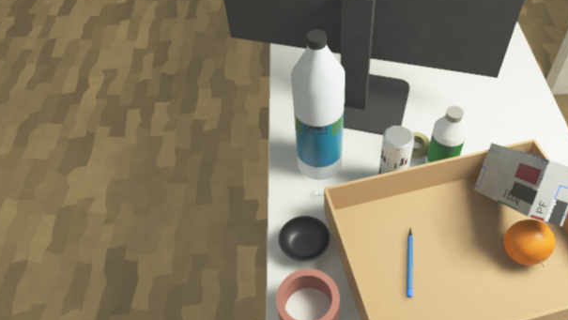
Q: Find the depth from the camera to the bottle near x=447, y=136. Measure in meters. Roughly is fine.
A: 0.9
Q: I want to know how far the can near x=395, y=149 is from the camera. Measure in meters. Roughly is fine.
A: 0.9
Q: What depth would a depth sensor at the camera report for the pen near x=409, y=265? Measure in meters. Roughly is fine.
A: 0.8
